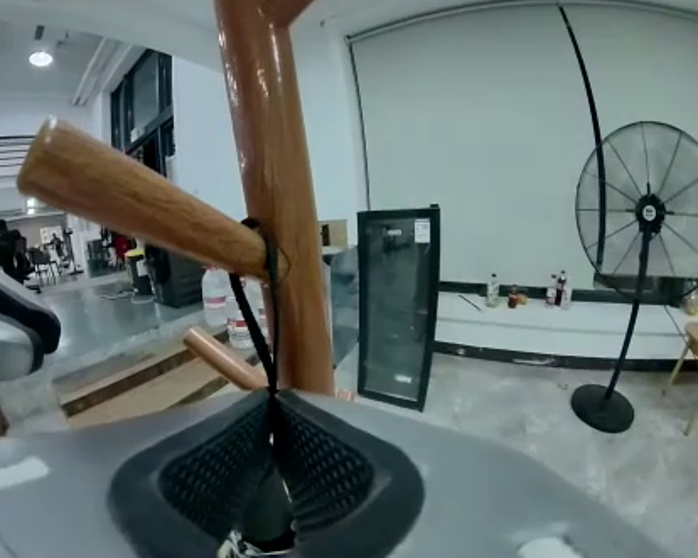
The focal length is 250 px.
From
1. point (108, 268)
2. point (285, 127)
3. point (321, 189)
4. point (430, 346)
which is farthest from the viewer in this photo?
point (108, 268)

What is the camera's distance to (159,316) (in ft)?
5.877

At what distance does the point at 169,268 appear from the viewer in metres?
1.893

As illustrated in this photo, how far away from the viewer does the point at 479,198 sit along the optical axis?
1.768 m

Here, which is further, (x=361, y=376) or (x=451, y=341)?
(x=451, y=341)

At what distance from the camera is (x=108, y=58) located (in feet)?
8.516

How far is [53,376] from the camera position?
2.733 feet

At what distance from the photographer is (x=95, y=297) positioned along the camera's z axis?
2.119 metres

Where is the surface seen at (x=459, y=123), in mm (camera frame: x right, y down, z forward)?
(838, -1068, 1680)

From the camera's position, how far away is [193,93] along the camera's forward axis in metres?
2.217

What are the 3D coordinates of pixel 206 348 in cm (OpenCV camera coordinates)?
(-9.6, 5.0, 15.5)

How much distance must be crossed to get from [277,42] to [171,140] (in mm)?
4540

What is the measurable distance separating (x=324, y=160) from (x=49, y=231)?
6416 millimetres

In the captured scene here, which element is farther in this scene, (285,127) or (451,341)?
(451,341)

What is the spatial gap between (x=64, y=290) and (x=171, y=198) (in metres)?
4.634

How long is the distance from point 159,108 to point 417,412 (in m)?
5.008

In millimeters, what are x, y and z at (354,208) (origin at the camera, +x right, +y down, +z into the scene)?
(56, -528, 1912)

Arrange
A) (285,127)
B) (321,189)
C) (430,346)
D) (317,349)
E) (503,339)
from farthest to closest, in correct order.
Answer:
1. (321,189)
2. (503,339)
3. (430,346)
4. (317,349)
5. (285,127)

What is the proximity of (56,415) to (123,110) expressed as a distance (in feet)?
20.291

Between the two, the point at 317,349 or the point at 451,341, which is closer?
the point at 317,349

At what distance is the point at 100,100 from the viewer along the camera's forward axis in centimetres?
330.8

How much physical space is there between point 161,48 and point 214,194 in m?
1.546

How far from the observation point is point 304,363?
130mm
